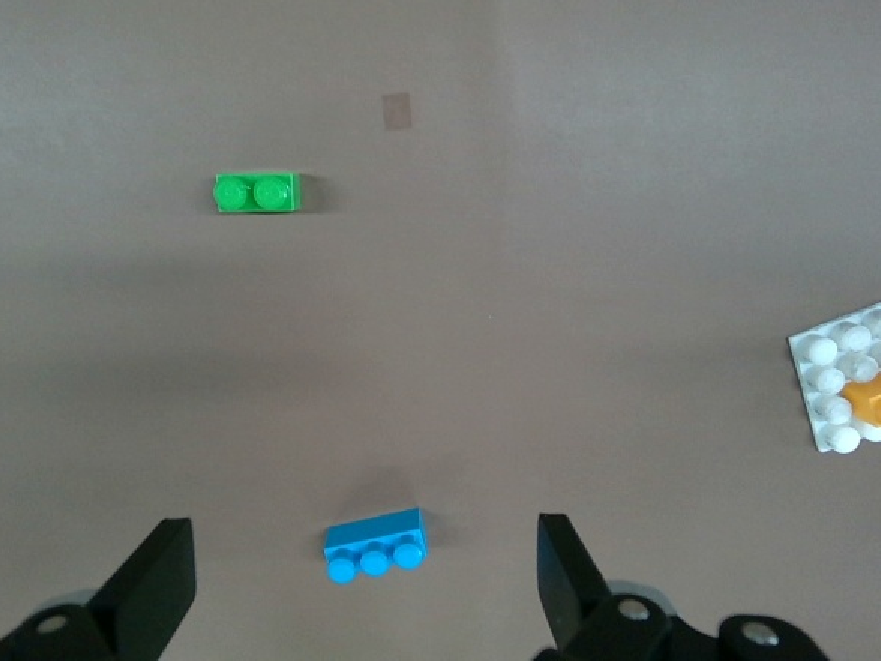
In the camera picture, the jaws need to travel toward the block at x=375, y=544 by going down.
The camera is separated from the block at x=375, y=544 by 54.8 centimeters.
